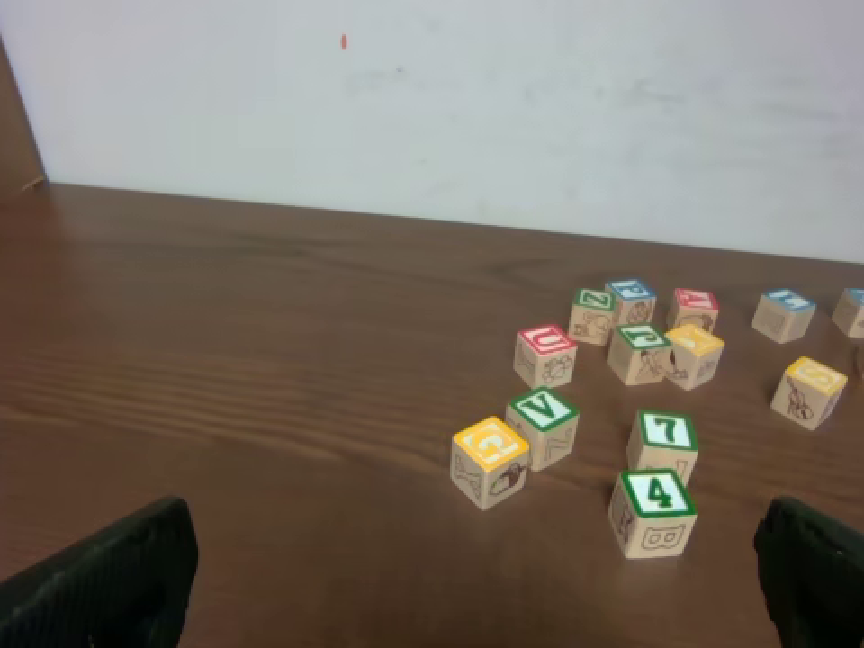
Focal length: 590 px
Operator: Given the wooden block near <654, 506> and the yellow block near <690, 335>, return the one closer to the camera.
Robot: I'd say the wooden block.
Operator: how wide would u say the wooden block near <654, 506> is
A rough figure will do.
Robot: 4 cm, roughly.
